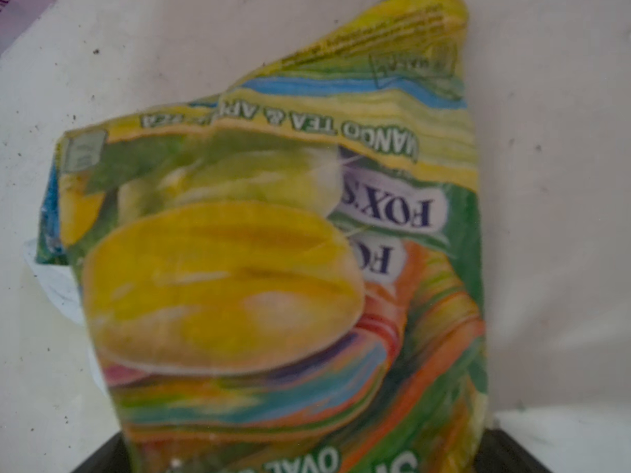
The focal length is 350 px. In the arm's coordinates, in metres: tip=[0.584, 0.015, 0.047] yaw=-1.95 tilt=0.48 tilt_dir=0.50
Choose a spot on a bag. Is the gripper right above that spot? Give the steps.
Bag: at (260, 221)
Where the gripper would land: (303, 451)
Gap right in the picture ≈ -0.001 m
Gap up in the picture ≈ 0.060 m
Picture right, in the arm's axes = (cos(yaw), sin(yaw)) = (cos(-1.95), sin(-1.95)) = (-0.370, -0.929)
Picture up, in the arm's axes = (-sin(yaw), cos(yaw)) = (0.929, -0.370)
Move = gap right × picture right + gap up × picture up = -0.001 × (-0.370, -0.929) + 0.060 × (0.929, -0.370) = (0.056, -0.021) m
New position = tip + move = (0.584, 0.015) + (0.056, -0.021) = (0.640, -0.006) m
Distance to move = √(0.056² + (-0.021)²) = 0.060 m
Lined up (within 0.02 m)? 0.060 ≥ 0.02, so no
